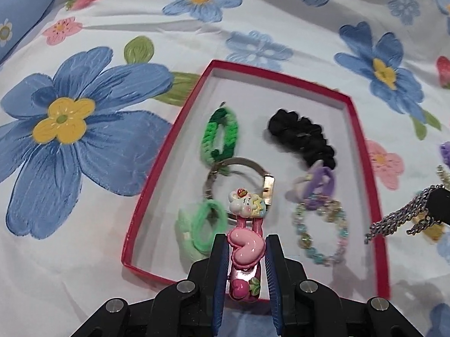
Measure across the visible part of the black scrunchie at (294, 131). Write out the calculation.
Actual span ≈ 8.8 cm
Edges: (275, 114), (336, 163)
Apparent span = √((336 − 275)² + (163 − 114)²) = 78 px
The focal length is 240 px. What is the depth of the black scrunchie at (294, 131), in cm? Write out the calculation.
Depth = focal length × actual span ÷ apparent span = 240 × 8.8 ÷ 78 = 27.1 cm
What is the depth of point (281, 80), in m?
0.313
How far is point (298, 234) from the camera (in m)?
0.204
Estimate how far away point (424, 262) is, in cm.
21.2
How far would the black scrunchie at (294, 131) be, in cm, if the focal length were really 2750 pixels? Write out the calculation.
Depth = focal length × actual span ÷ apparent span = 2750 × 8.8 ÷ 78 = 310.3 cm
